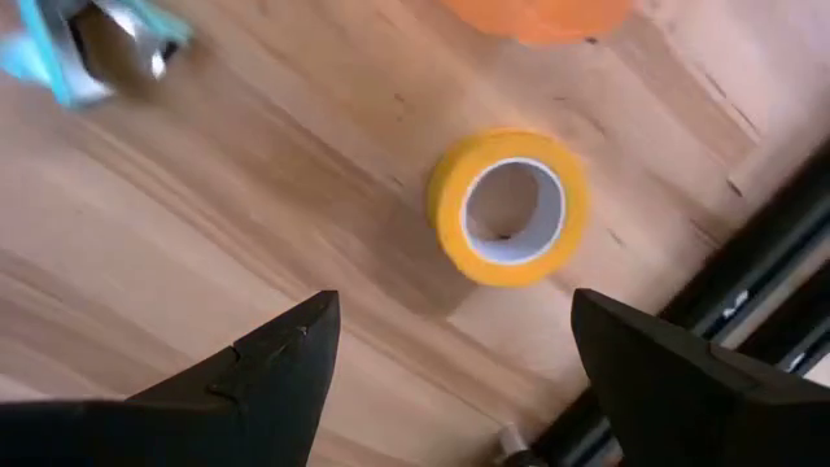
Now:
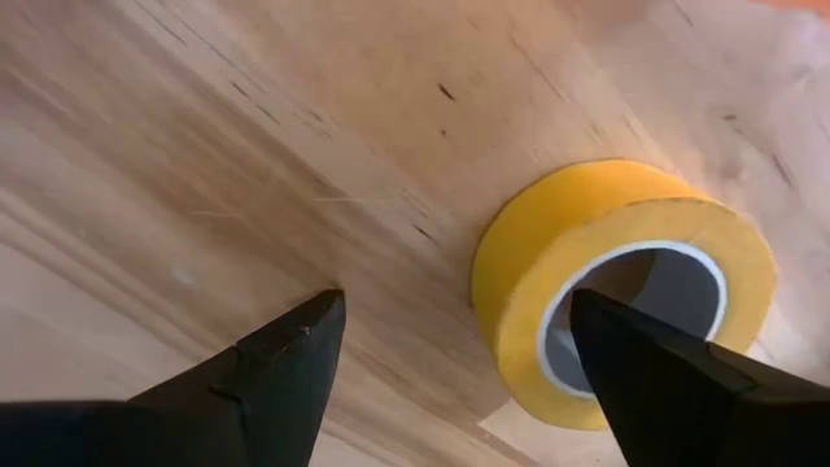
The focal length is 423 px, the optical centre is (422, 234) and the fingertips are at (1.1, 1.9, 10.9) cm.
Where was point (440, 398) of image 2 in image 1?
[418, 298]
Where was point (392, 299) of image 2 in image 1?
[382, 225]
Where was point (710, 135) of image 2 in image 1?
[550, 108]
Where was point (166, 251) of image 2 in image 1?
[247, 201]
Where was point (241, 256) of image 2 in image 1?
[294, 204]
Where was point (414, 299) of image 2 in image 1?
[395, 224]
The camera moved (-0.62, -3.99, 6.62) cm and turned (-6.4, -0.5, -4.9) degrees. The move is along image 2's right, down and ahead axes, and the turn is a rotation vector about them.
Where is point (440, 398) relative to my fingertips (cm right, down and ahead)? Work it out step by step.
Same point in image 1: (418, 298)
Lens distortion: small
With the camera's turn undone = (418, 298) rotated by (6.4, 0.5, 4.9) degrees = (418, 250)
Shift in y = 250 - 398 = -148 px
Pixels from centre = 250 - 234 = 16 px
Depth = (focal length * move down - pixels from centre * move ahead) / shift = (423 * (-3.99) - 16 * 6.62) / (-148) = (-1687.77 - 105.92) / (-148) = -1793.69 / (-148) = 12.1 cm
Right of the camera = (x - centre x) * depth / focal length = (440 - 422) * 12.1 / 423 = 0.5 cm
Down from the camera = (y - centre y) * depth / focal length = (398 - 234) * 12.1 / 423 = 4.7 cm
Offset = (right, down, depth) - fingertips = (0.5, 4.7, 12.1) - (1.1, 1.9, 10.9) = (-0.6, 2.8, 1.2) cm
Between the fingers? no
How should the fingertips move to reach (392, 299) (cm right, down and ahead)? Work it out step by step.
Same point in image 1: (382, 225)
Lens distortion: small
With the camera's turn undone = (382, 225) rotated by (6.4, 0.5, 4.9) degrees = (388, 174)
Shift in y = 174 - 299 = -125 px
Pixels from centre = 174 - 234 = -60 px
Depth = (focal length * move down - pixels from centre * move ahead) / shift = (423 * (-3.99) - (-60) * 6.62) / (-125) = (-1687.77 - (-397.2)) / (-125) = -1290.57 / (-125) = 10.3 cm
Right of the camera = (x - centre x) * depth / focal length = (392 - 422) * 10.3 / 423 = -0.7 cm
Down from the camera = (y - centre y) * depth / focal length = (299 - 234) * 10.3 / 423 = 1.6 cm
Offset = (right, down, depth) - fingertips = (-0.7, 1.6, 10.3) - (1.1, 1.9, 10.9) = (-1.8, -0.3, -0.6) cm
Between the fingers? yes
